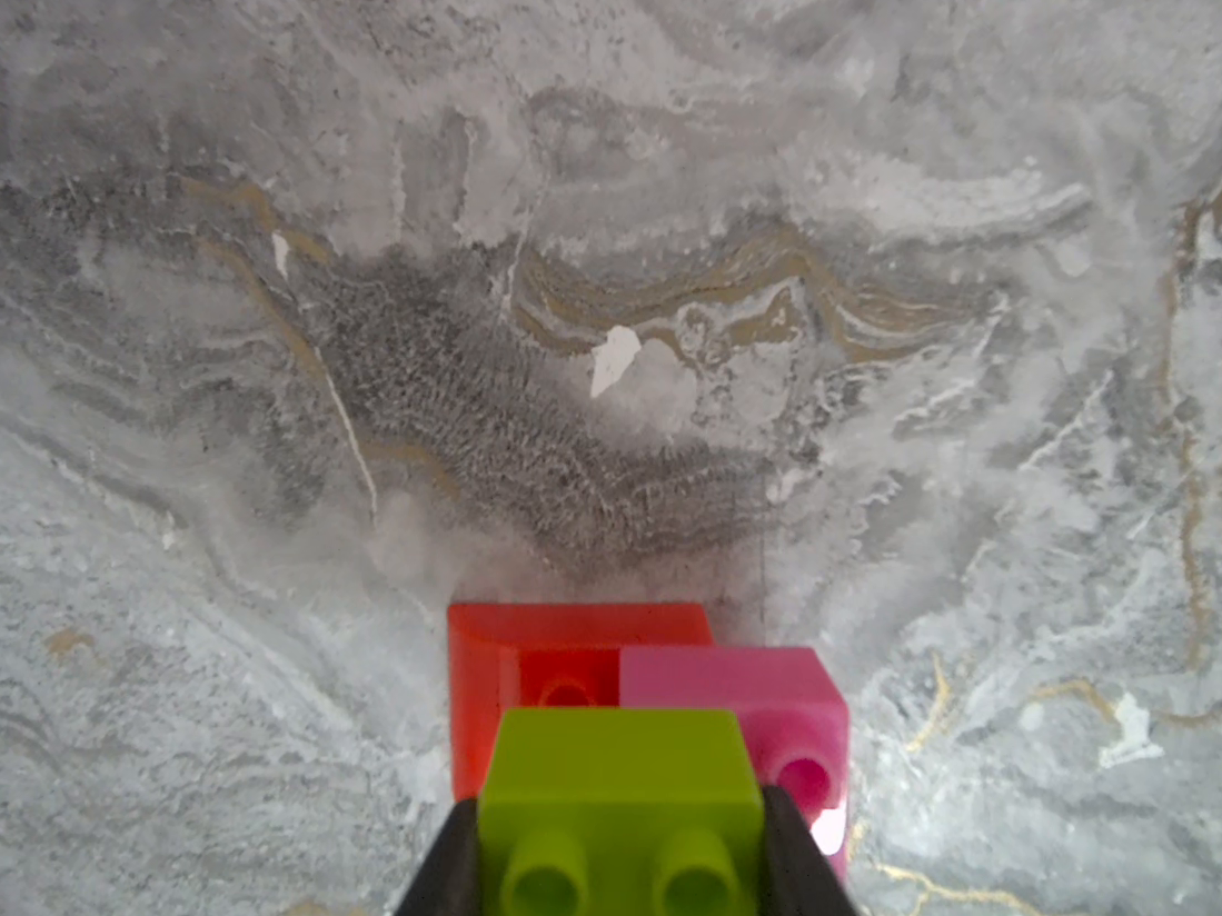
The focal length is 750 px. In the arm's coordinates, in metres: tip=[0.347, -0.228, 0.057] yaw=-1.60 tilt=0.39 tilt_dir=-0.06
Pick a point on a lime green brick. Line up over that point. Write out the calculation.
Lime green brick: pixel (618, 755)
Spot straight below the gripper: (620, 824)
Error right in the image: about 0.000 m
Error up in the image: about 0.016 m
Image right, in the arm's axes = (cos(yaw), sin(yaw)) = (cos(-1.60), sin(-1.60)) = (-0.029, -1.000)
Image up, in the arm's axes = (-sin(yaw), cos(yaw)) = (1.000, -0.029)
Move = error right * image right + error up * image up = 0.000 * (-0.029, -1.000) + 0.016 * (1.000, -0.029) = (0.016, 0.000) m
Goal = tip + move = (0.347, -0.228) + (0.016, 0.000) = (0.363, -0.228) m
Length of the move = sqrt(0.016^2 + 0.000^2) = 0.016 m
Lined up already (within 0.02 m)? 0.016 < 0.02, so yes
